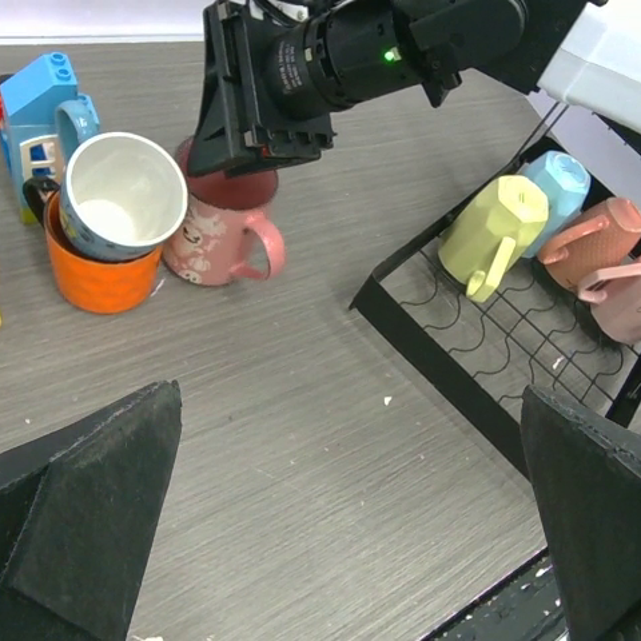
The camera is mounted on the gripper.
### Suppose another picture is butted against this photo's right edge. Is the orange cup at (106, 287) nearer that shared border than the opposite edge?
no

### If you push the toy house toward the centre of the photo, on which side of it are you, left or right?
left

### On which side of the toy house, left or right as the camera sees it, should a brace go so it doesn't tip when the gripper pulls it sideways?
right

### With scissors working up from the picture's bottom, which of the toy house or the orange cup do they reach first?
the orange cup

